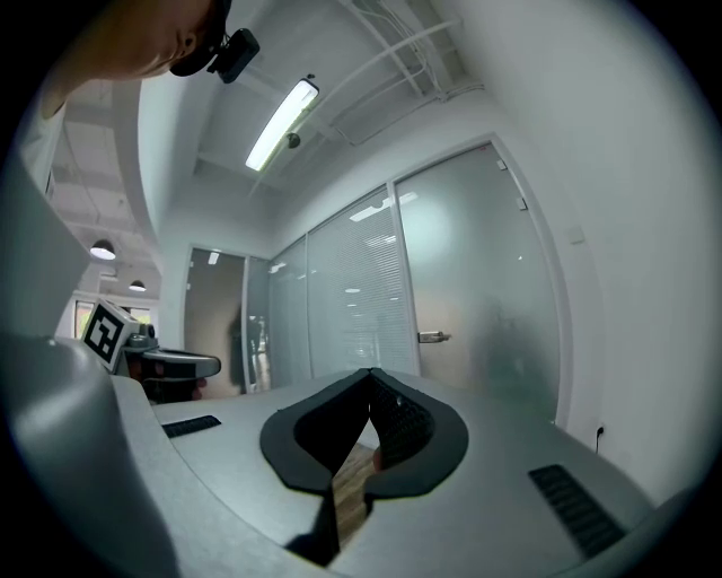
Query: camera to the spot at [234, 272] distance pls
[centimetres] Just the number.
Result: 223
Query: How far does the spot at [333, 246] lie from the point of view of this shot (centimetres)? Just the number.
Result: 161
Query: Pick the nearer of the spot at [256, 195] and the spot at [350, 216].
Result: spot at [350, 216]
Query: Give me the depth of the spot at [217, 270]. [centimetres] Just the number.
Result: 204
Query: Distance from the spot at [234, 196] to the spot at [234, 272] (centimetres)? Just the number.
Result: 126
